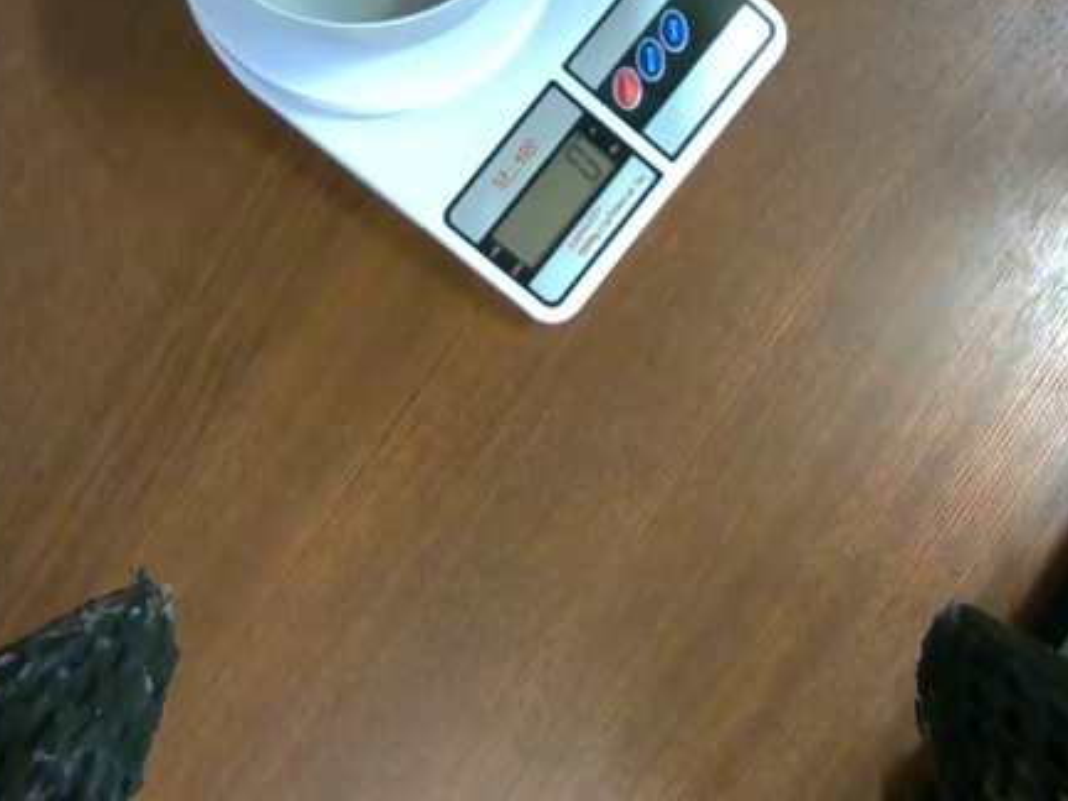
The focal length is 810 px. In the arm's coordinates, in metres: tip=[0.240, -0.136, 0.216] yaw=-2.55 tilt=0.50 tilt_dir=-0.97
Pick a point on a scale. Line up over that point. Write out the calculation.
Scale: pixel (522, 124)
Spot straight below the gripper: (557, 467)
Error right in the picture ~ -0.015 m
Error up in the picture ~ 0.130 m
Picture right, in the arm's axes = (cos(yaw), sin(yaw)) = (cos(-2.55), sin(-2.55)) = (-0.830, -0.558)
Picture up, in the arm's axes = (-sin(yaw), cos(yaw)) = (0.558, -0.830)
Move = error right * picture right + error up * picture up = -0.015 * (-0.830, -0.558) + 0.130 * (0.558, -0.830) = (0.085, -0.100) m
Target = tip + move = (0.240, -0.136) + (0.085, -0.100) = (0.325, -0.236) m
Distance to move = sqrt(0.085**2 + (-0.100)**2) = 0.131 m
Lined up to begin with (within 0.02 m)? 0.131 >= 0.02, so no
